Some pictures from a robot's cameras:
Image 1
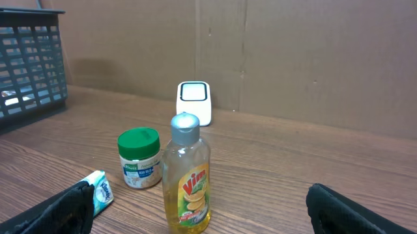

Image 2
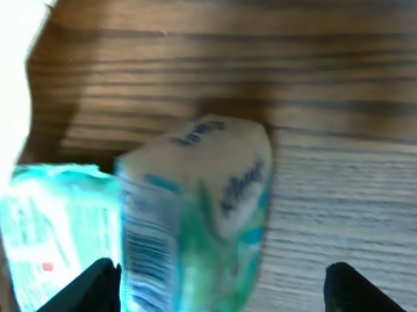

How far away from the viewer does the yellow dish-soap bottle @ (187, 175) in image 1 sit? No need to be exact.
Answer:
9 inches
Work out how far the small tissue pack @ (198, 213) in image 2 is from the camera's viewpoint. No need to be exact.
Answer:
4 inches
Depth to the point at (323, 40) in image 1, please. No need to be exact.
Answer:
20 inches
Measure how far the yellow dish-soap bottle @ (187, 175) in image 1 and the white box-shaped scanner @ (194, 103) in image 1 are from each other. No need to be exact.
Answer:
13 inches
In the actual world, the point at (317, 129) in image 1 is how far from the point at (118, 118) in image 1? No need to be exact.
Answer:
21 inches
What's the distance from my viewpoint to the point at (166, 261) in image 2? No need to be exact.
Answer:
4 inches
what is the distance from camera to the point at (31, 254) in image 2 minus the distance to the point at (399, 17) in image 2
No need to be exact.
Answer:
2 inches
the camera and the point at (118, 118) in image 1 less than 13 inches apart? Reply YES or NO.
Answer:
NO
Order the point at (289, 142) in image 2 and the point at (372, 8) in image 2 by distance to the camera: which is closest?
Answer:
the point at (372, 8) in image 2
